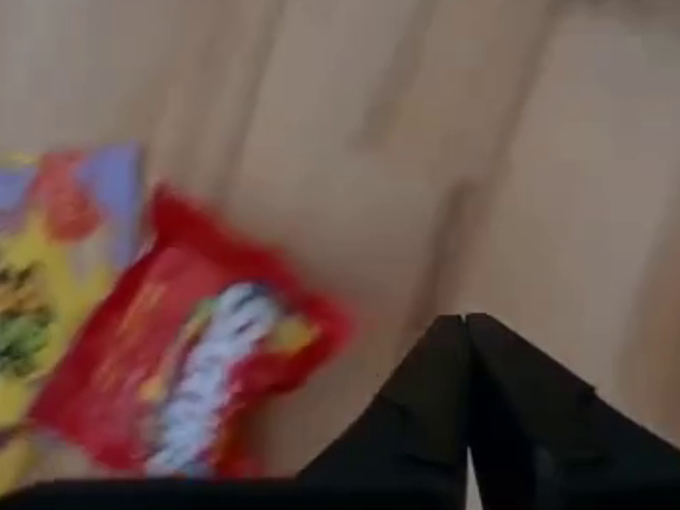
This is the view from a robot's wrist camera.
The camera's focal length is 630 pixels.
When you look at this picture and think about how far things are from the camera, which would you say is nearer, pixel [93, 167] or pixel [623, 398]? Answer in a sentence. I'd say pixel [623, 398].
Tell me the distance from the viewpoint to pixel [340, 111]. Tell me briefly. Close to 165 mm.
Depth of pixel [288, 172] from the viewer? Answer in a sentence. I'd estimate 169 mm.
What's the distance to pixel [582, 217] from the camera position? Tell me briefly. Maybe 150 mm.
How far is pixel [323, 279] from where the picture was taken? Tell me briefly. Estimated at 168 mm.
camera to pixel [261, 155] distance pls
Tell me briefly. About 171 mm from the camera.
